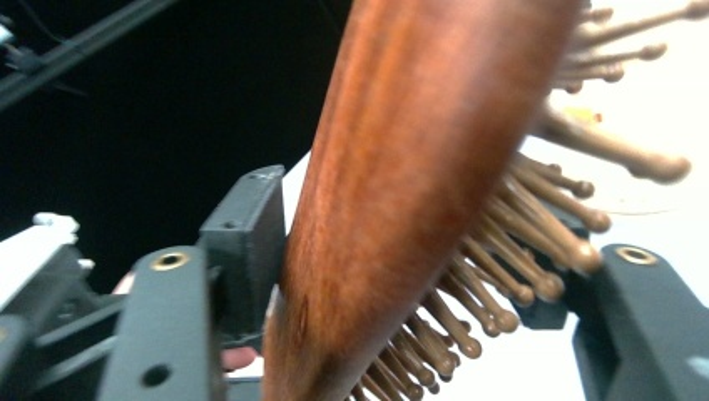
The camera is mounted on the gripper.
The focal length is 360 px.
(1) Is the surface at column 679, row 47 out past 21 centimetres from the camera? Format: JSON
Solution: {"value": true}
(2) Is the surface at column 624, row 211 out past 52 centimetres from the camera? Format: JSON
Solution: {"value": false}
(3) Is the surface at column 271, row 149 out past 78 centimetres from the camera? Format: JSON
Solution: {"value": true}
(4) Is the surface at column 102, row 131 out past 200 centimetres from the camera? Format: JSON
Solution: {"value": false}
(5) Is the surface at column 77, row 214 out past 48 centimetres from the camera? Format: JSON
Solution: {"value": true}
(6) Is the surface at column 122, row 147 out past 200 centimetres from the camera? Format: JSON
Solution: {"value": false}
